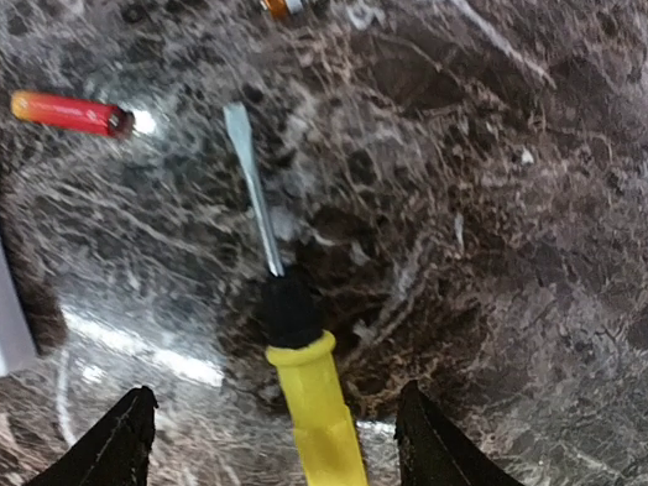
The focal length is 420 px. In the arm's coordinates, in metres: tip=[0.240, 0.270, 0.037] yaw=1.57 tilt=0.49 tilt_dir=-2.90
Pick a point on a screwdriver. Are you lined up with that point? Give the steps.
Screwdriver: pixel (301, 346)
Spot straight below the gripper: (281, 391)
Gap right in the picture ≈ 0.005 m
Gap up in the picture ≈ 0.014 m
Picture right, in the arm's axes = (cos(yaw), sin(yaw)) = (cos(1.57), sin(1.57)) = (0.001, 1.000)
Picture up, in the arm's axes = (-sin(yaw), cos(yaw)) = (-1.000, 0.001)
Move = gap right · picture right + gap up · picture up = 0.005 · (0.001, 1.000) + 0.014 · (-1.000, 0.001) = (-0.014, 0.005) m
New position = tip + move = (0.240, 0.270) + (-0.014, 0.005) = (0.226, 0.275) m
Distance to move = √((-0.014)² + 0.005²) = 0.015 m
Lined up (within 0.02 m)? 0.015 < 0.02, so yes
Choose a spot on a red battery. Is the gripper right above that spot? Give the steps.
Red battery: pixel (51, 110)
Spot straight below the gripper: (281, 391)
Gap right in the picture ≈ -0.077 m
Gap up in the picture ≈ 0.082 m
Picture right, in the arm's axes = (cos(yaw), sin(yaw)) = (cos(1.57), sin(1.57)) = (0.001, 1.000)
Picture up, in the arm's axes = (-sin(yaw), cos(yaw)) = (-1.000, 0.001)
Move = gap right · picture right + gap up · picture up = -0.077 · (0.001, 1.000) + 0.082 · (-1.000, 0.001) = (-0.082, -0.077) m
New position = tip + move = (0.240, 0.270) + (-0.082, -0.077) = (0.158, 0.193) m
Distance to move = √((-0.082)² + (-0.077)²) = 0.112 m
Lined up (within 0.02 m)? 0.112 ≥ 0.02, so no
